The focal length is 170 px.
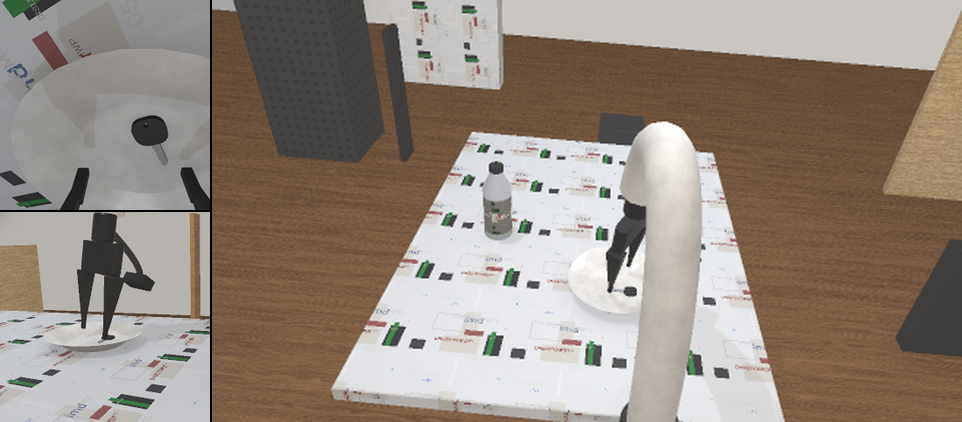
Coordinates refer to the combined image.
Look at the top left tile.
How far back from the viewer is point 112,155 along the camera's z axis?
0.485 feet

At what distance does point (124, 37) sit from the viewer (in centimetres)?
9.5

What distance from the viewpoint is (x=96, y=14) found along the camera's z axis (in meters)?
0.092

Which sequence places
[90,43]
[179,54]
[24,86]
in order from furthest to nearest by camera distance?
[24,86] → [90,43] → [179,54]

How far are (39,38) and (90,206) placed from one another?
16.5 centimetres

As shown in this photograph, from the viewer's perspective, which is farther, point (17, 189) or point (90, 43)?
point (17, 189)

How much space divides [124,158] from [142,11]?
113 mm

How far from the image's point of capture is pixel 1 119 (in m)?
0.156

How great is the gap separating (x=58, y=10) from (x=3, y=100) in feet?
0.280

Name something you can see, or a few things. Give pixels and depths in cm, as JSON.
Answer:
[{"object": "plate", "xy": [193, 112], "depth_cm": 10.4}, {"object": "key", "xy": [151, 134], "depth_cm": 12.0}]

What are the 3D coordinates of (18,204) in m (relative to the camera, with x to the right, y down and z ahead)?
(-0.115, 0.134, 0.247)

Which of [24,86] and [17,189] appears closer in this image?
[24,86]

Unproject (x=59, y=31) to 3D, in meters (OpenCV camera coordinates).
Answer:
(-0.026, -0.042, 0.102)

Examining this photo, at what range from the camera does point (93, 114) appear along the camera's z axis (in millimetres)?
125

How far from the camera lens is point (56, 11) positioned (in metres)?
0.097

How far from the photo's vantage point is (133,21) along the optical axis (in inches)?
3.53

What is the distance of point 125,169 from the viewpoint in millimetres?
156

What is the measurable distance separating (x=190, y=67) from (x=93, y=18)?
0.192ft
